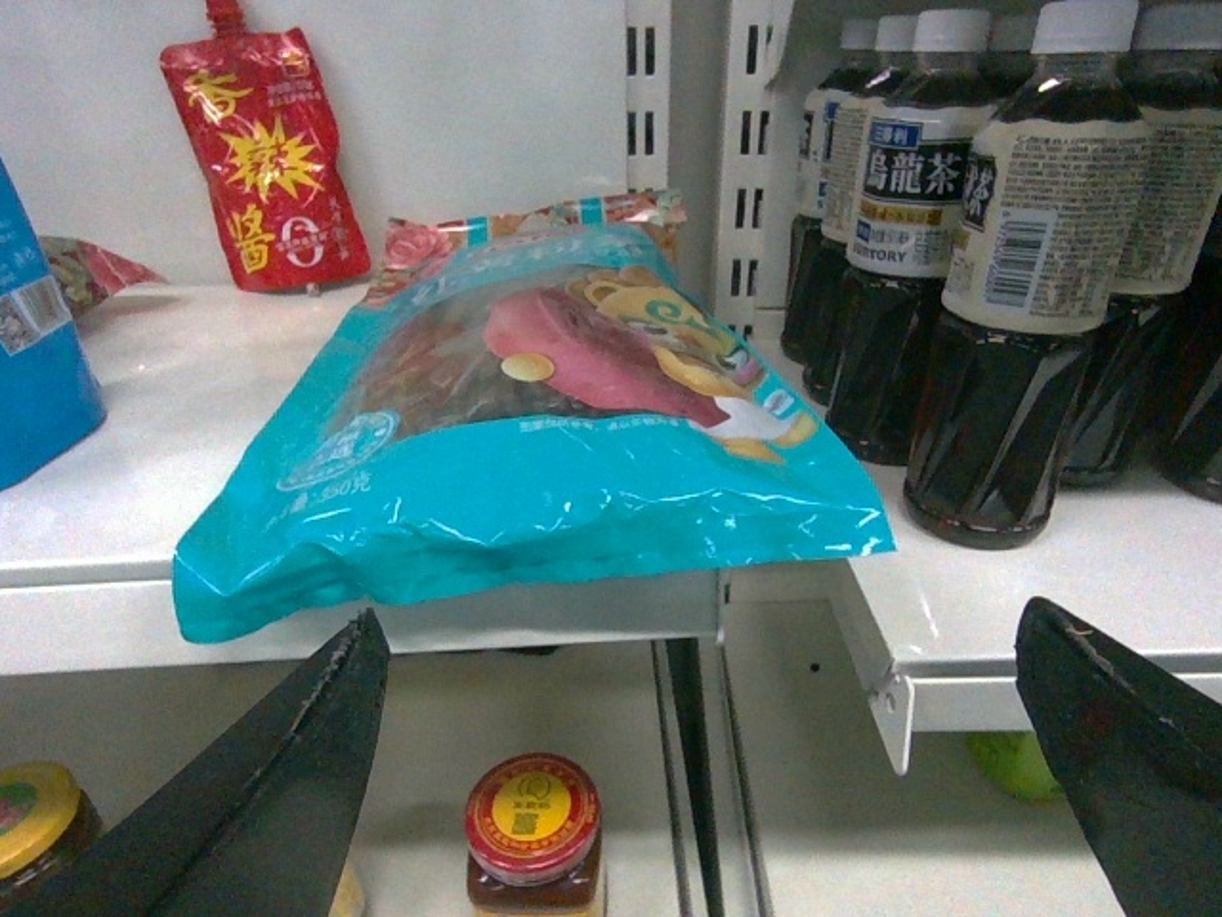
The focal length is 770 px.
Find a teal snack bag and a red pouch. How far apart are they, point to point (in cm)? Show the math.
Teal snack bag: at (537, 440), depth ~ 24.0 cm
Red pouch: at (258, 163), depth ~ 47.5 cm
Offset across the image ~ 27.1 cm
Depth offset = 47.5 - 24.0 = 23.5 cm
Straight-line distance = sqrt(offset across the image**2 + depth offset**2) = sqrt(27.1**2 + 23.5**2) = 35.9 cm
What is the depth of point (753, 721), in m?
0.574
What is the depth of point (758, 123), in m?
0.504
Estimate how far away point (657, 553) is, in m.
0.220
